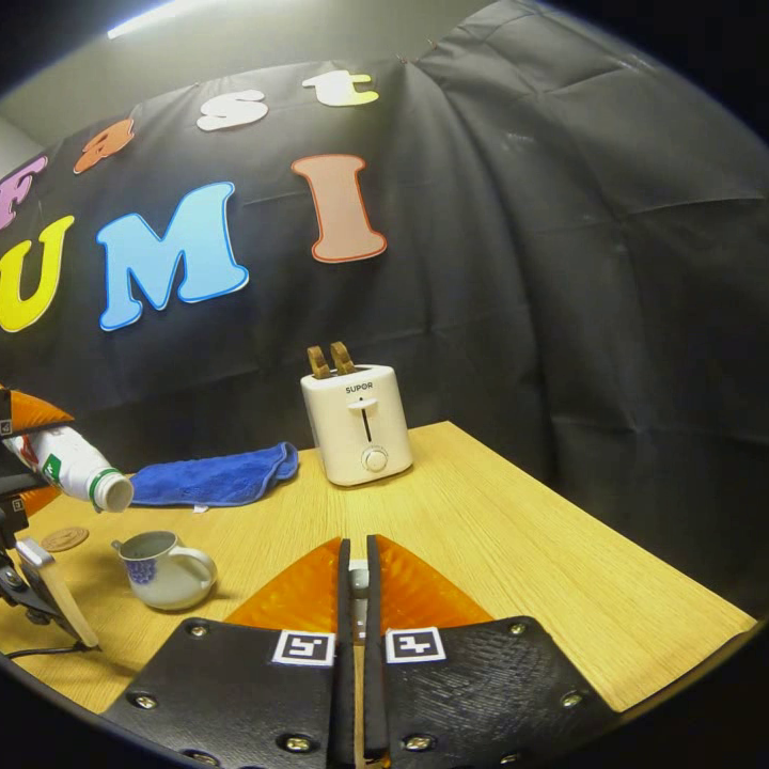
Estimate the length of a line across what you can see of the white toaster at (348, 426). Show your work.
Real span ≈ 12.4 cm
Opposite edges: (313, 434), (403, 414)
Span in pixels = √((403 − 313)² + (434 − 414)²) = 92 px
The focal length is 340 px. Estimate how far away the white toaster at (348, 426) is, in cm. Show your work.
Distance from the camera = focal length × real span ÷ span in pixels = 340 × 12.4 ÷ 92 = 45.8 cm
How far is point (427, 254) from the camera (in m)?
0.68
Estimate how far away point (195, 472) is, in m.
0.53
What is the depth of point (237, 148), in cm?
59.9
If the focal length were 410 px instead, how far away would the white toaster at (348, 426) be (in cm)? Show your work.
Distance from the camera = focal length × real span ÷ span in pixels = 410 × 12.4 ÷ 92 = 55.3 cm
